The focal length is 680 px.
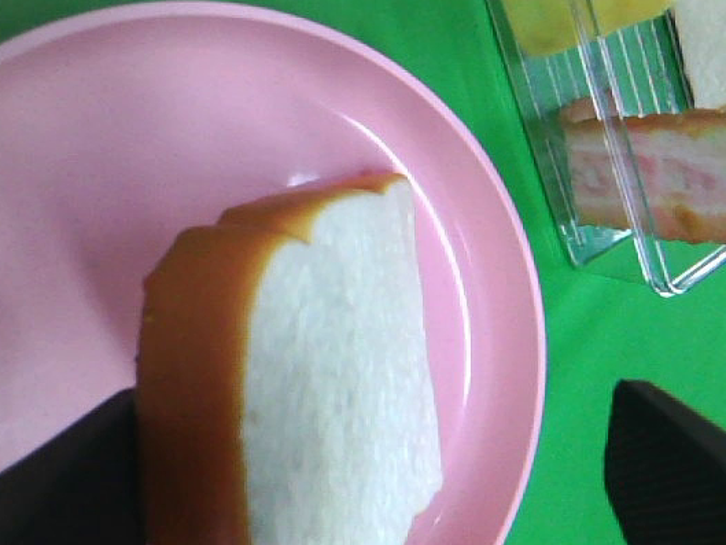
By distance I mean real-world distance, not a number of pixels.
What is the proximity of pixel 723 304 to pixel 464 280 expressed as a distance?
17.2 centimetres

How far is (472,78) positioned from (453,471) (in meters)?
0.146

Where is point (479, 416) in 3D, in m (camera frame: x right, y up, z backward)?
(0.042, -0.052, -0.244)

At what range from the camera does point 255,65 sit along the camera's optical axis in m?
0.194

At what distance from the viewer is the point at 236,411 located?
0.099 metres

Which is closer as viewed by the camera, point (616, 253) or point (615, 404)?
point (615, 404)

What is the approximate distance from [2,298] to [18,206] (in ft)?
0.079

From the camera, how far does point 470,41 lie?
0.254m

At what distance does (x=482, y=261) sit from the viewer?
0.774 ft

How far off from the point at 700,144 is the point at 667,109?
12.1cm

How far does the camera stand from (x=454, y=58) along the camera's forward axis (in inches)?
9.89

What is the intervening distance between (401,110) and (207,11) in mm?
67

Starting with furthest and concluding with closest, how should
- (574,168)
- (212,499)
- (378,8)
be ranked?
(574,168) → (378,8) → (212,499)

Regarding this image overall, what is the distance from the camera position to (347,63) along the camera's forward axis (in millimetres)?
198

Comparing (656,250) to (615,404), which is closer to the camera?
(615,404)

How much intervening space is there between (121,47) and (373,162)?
0.084m

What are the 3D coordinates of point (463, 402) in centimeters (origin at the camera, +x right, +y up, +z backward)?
(3.6, -4.7, -24.6)

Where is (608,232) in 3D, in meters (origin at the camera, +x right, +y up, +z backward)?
(0.097, 0.016, -0.265)

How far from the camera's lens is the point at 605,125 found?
230mm

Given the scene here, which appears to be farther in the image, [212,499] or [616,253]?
[616,253]

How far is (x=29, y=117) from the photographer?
0.171 meters

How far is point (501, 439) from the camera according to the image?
240 millimetres

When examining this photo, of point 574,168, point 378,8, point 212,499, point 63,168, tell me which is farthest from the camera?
point 574,168
